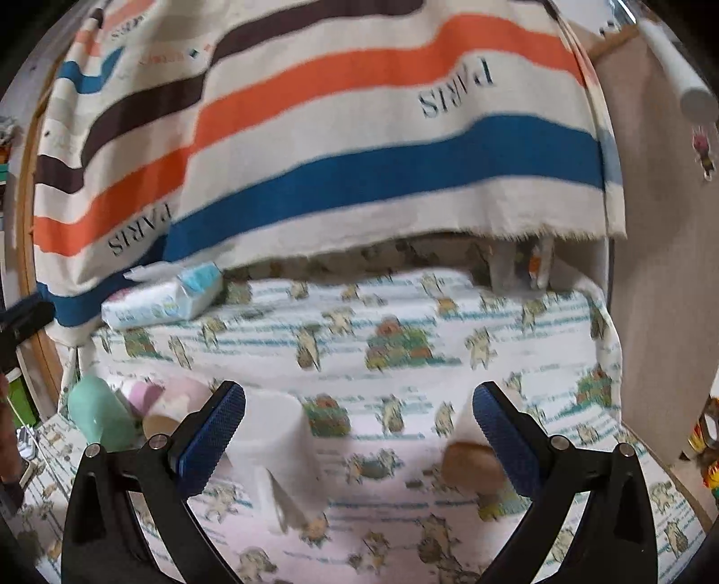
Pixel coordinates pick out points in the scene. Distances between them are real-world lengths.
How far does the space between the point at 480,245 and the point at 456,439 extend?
323 millimetres

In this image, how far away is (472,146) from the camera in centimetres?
23.5

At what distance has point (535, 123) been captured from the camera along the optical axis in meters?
0.176

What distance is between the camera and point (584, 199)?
0.194 m

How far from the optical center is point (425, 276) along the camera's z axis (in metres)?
0.382

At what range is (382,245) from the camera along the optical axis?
1.433ft

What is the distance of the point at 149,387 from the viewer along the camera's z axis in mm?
315

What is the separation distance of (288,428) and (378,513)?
0.123 m

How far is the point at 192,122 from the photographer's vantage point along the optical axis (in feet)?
1.016

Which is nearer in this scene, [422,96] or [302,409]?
[302,409]

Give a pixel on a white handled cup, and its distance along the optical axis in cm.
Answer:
[279, 454], 16.9 cm

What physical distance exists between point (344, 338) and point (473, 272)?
0.215 m

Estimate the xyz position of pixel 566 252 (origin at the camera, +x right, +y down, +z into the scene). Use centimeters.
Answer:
(32.3, -7.9, 33.5)

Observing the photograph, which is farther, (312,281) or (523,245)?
(312,281)

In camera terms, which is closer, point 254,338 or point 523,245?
point 523,245

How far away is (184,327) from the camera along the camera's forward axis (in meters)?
0.316

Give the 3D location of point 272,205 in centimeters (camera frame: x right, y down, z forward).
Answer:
(-11.2, -12.5, 32.7)

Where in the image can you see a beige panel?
(661, 292)

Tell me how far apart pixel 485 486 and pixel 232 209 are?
0.453m
